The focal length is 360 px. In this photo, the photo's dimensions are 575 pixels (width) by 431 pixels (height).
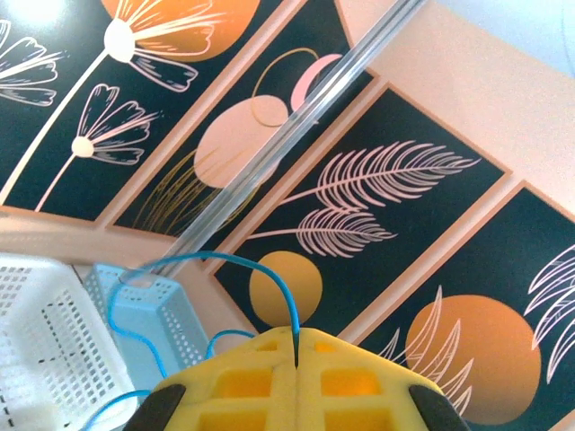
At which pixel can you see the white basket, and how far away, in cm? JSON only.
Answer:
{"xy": [44, 359], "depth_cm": 48.0}

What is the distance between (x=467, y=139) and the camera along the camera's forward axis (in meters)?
0.722

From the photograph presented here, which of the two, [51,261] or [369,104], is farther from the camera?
[369,104]

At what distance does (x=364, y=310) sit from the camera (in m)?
0.746

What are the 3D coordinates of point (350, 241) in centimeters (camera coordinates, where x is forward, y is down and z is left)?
(77.9, 5.2, -14.2)

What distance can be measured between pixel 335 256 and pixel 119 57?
0.548m

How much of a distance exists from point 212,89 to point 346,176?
348mm

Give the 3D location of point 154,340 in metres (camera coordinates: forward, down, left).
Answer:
(0.702, 0.245, 0.260)

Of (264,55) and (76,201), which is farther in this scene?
(264,55)

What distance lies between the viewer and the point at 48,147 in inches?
19.81

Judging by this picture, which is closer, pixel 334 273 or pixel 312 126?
pixel 334 273

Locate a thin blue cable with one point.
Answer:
(225,256)

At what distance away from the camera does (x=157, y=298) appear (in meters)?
0.760

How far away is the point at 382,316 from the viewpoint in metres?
0.731

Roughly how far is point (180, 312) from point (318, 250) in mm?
326

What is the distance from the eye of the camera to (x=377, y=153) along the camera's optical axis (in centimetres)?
78.7

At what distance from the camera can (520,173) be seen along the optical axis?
2.220 feet

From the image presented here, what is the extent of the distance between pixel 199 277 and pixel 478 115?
73.3 cm

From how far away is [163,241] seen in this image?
859 mm
